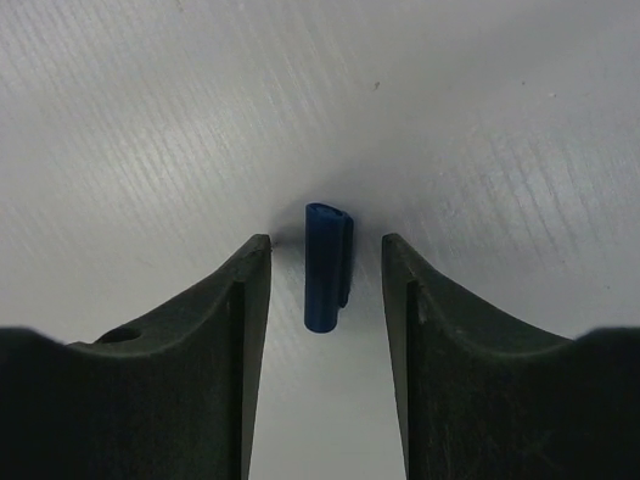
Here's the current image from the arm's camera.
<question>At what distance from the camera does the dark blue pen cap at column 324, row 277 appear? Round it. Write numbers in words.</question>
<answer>Fifteen centimetres.</answer>
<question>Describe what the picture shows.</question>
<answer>A small dark blue object that looks like a pen cap lies on a plain greyish surface between two dark gripper fingers.</answer>
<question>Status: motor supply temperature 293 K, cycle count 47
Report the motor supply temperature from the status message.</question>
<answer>293 K</answer>
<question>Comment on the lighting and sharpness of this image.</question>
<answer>The image is dim and a little soft, with a faint sheen of light on the surface.</answer>
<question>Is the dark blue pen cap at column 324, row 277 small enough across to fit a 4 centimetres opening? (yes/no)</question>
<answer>Yes.</answer>
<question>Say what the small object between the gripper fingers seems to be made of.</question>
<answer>Plastic, by the look of it</answer>
